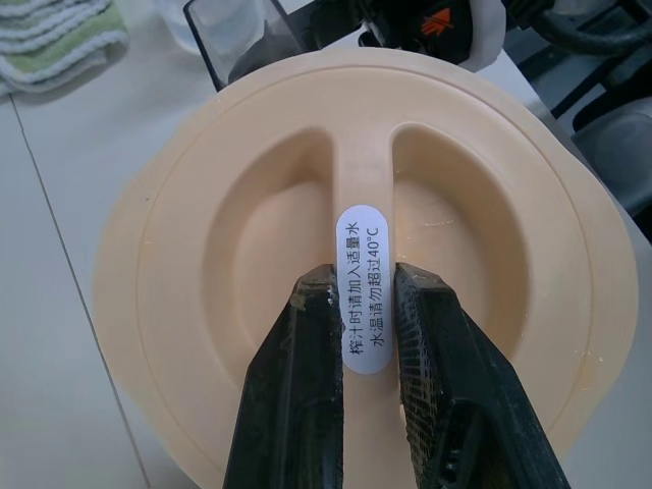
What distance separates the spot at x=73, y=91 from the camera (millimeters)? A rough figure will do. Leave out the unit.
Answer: 409
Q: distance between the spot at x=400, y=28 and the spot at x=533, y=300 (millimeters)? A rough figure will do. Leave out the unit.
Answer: 133
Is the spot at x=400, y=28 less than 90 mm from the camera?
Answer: nope
